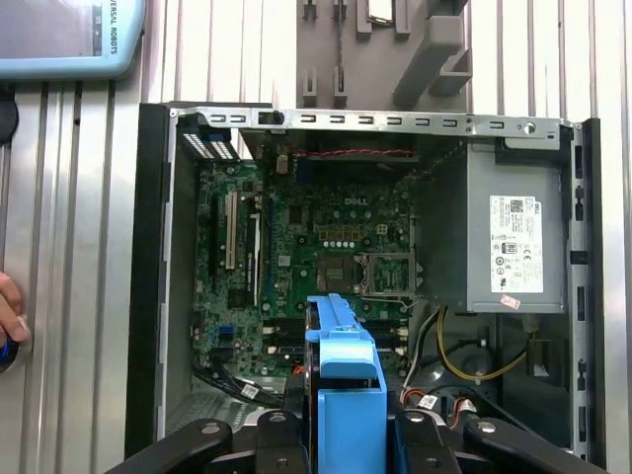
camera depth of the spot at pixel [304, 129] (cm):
30
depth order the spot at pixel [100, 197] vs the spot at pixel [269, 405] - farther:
spot at pixel [100, 197]
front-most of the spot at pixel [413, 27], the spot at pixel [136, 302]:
spot at pixel [136, 302]
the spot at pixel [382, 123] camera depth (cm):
30
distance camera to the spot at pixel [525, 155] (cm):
31
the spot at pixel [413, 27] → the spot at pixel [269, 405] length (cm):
46
